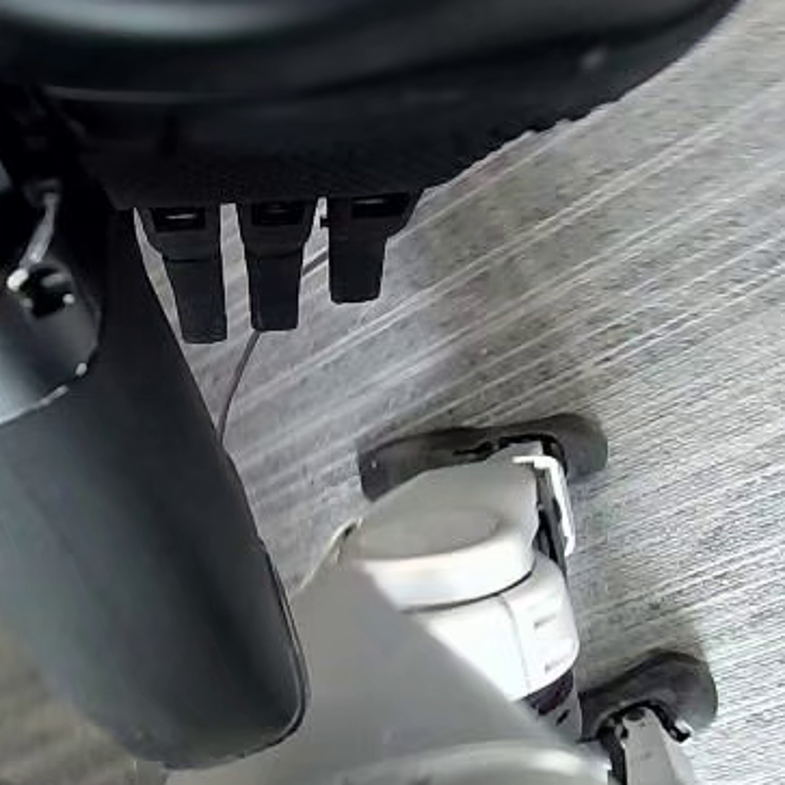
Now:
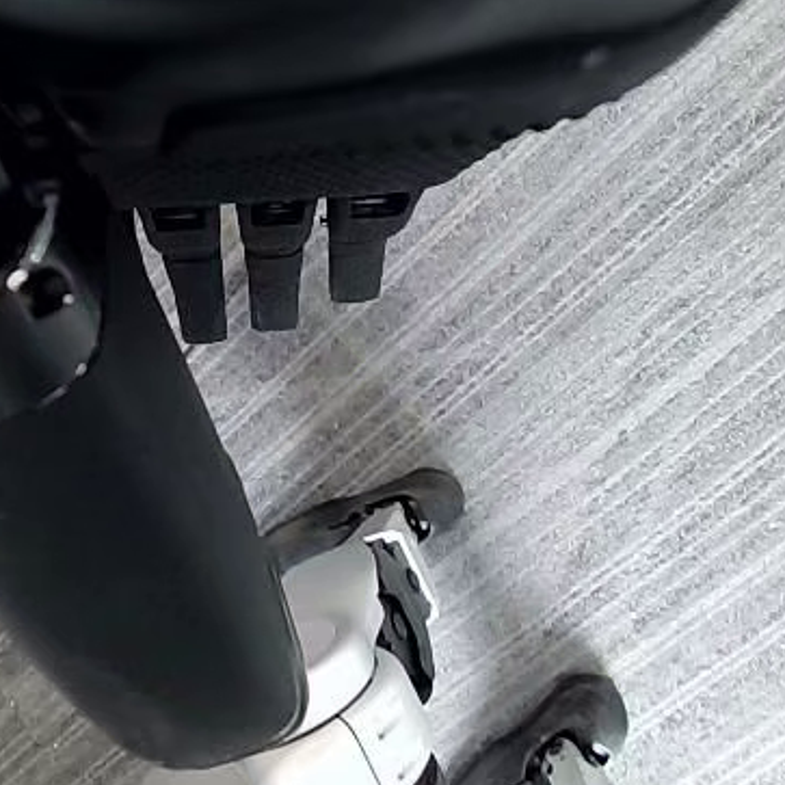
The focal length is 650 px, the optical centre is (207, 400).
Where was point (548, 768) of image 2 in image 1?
[622, 732]
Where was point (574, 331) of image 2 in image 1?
[784, 300]
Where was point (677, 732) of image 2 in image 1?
[762, 730]
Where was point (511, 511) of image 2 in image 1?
[653, 477]
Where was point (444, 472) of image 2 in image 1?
[592, 422]
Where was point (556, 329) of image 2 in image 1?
[766, 295]
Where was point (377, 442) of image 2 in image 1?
[525, 377]
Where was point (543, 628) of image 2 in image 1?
[651, 600]
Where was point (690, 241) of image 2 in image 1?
out of view
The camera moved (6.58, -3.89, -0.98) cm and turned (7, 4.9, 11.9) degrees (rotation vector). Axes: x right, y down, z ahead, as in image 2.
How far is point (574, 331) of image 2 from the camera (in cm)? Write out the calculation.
Same point in image 1: (784, 300)
Lens distortion: small
Without the rotation = (784, 300) rotated by (-7, -4.9, -11.9) degrees = (660, 283)
Disparity in x = 660 − 574 = 86 px
Pixels from centre = 660 − 207 = 453 px
Depth = (focal length × move right − pixels from centre × move ahead) ÷ disparity = (650 × 6.58 − 453 × (-0.98)) ÷ 86 = (4277 − (-443.94)) ÷ 86 = 4720.94 ÷ 86 = 54.9 cm
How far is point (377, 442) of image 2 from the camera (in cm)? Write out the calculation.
Same point in image 1: (525, 377)
Lens distortion: small
Without the rotation = (525, 377) rotated by (-7, -4.9, -11.9) degrees = (455, 398)
Disparity in x = 455 − 377 = 78 px
Pixels from centre = 455 − 207 = 248 px
Depth = (focal length × move right − pixels from centre × move ahead) ÷ disparity = (650 × 6.58 − 248 × (-0.98)) ÷ 78 = (4277 − (-243.04)) ÷ 78 = 4520.04 ÷ 78 = 57.9 cm
